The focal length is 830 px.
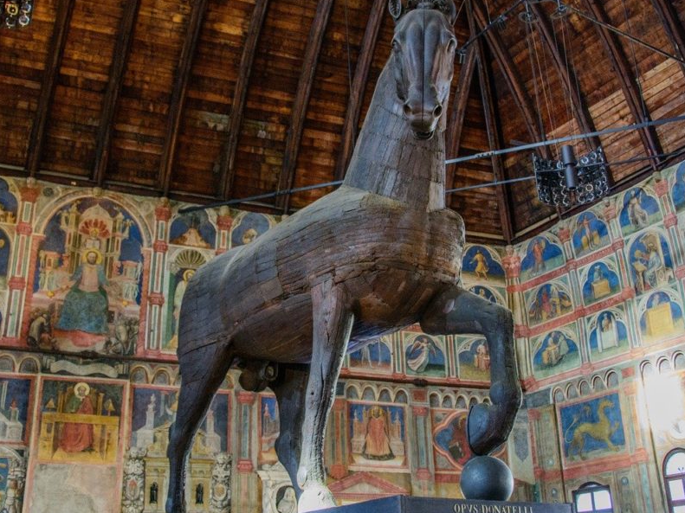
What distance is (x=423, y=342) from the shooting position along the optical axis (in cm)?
1896

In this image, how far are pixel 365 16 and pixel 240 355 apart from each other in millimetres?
12882

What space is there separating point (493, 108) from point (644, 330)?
6.51 metres

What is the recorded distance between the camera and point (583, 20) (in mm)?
17262

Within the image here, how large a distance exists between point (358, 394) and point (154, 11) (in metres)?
9.09

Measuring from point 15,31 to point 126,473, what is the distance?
8.97m

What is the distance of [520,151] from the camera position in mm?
19541

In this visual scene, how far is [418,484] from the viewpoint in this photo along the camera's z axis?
17.5 meters

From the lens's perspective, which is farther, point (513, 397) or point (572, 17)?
point (572, 17)

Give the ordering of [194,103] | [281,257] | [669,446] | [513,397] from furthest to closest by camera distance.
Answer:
[194,103] → [669,446] → [281,257] → [513,397]

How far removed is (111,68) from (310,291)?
1294 cm

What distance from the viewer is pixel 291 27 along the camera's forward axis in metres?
17.9

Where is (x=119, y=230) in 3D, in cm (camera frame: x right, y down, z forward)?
(-474, -55, 1770)

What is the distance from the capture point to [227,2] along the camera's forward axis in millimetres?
17215

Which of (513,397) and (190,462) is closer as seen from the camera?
(513,397)

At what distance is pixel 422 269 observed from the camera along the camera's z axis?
215 inches

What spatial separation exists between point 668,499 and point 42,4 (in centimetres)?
1522

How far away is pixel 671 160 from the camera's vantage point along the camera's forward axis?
16.6 m

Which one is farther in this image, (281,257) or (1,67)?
(1,67)

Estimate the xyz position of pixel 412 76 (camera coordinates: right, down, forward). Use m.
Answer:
(0.47, -1.20, 5.53)

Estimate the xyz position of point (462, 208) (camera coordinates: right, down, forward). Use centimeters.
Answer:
(292, -115, 2011)

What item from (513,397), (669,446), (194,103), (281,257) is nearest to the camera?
(513,397)

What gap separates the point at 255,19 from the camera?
17.2 metres
